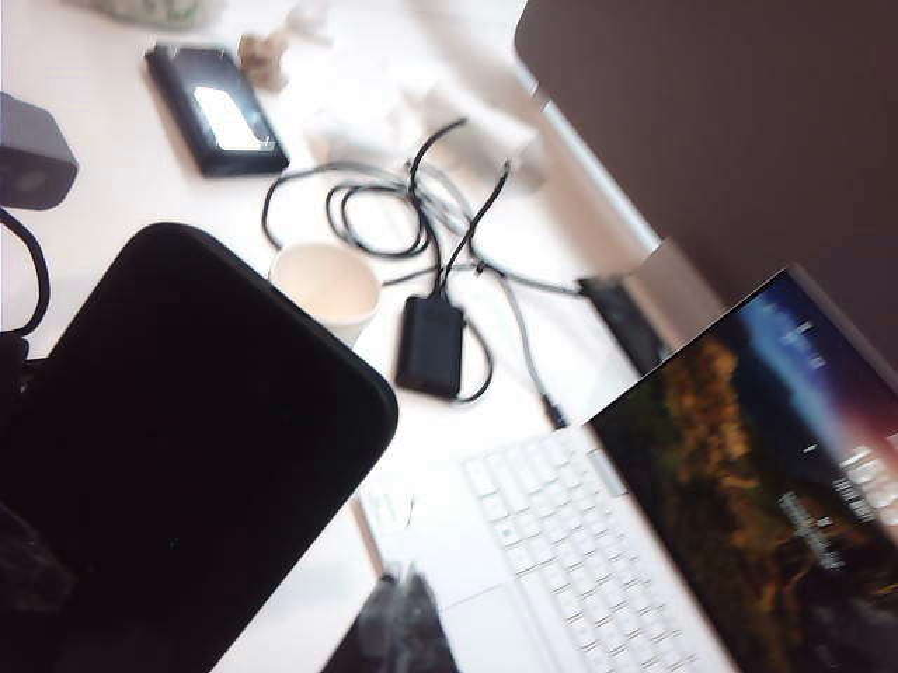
how far ahead along the gripper direction is the raised phone near (181, 450)
(in centimeters) Don't use digits. six centimetres
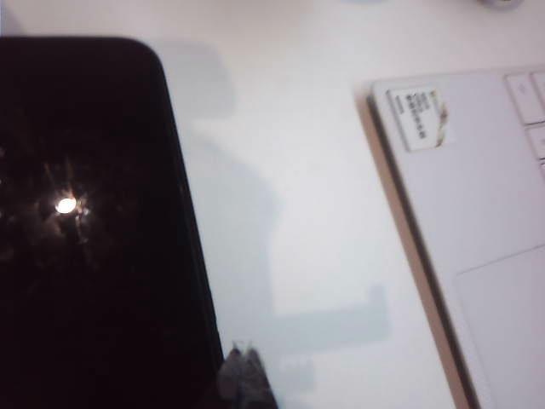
how far ahead along the gripper direction is the white laptop near (477, 221)
(in centimeters) Don't use digits. eight centimetres
